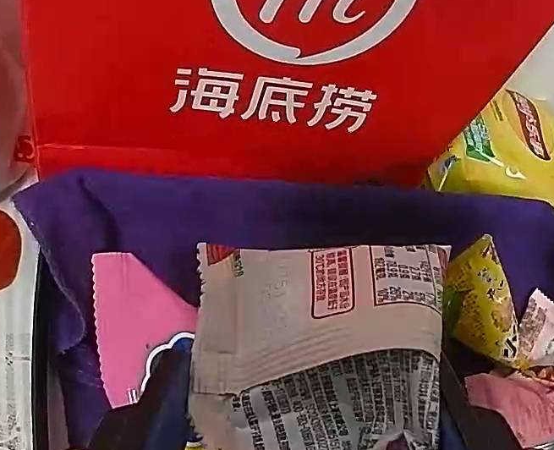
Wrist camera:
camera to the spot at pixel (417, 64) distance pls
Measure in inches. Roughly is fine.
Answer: 9 in.
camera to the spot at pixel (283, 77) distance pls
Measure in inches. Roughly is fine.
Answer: 9 in.
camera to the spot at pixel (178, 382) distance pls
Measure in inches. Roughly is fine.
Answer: 4 in.
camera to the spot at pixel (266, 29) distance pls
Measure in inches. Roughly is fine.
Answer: 8 in.
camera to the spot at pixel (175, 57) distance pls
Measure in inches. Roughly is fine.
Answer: 8 in.
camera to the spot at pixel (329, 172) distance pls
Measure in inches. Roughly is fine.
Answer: 11 in.
